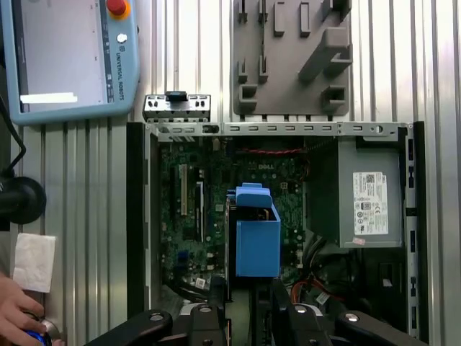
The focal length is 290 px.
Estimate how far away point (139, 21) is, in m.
0.513
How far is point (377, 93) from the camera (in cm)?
51.8
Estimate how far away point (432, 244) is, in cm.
51.4
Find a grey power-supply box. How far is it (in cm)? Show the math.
Pixel: (354, 189)
Endpoints: (355, 138), (355, 246)
Span in pixels = 246 - 138 = 108 px
Physical span ~ 13.4 cm
Depth = focal length * physical span / span in pixels = 290 * 13.4 / 108 = 36.0 cm
